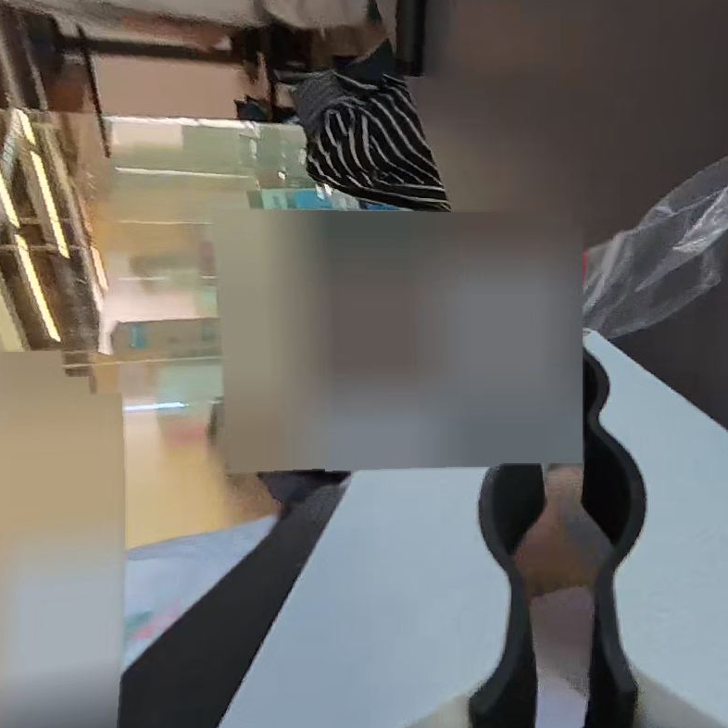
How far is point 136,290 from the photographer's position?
137.79 inches

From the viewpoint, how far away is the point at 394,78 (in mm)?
1877

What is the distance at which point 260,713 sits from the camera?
0.07 m

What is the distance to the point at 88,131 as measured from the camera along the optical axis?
422.9 cm

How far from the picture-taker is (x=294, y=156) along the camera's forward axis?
14.016 feet

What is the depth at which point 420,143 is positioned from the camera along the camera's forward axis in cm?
183.9

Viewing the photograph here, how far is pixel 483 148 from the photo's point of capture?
370mm
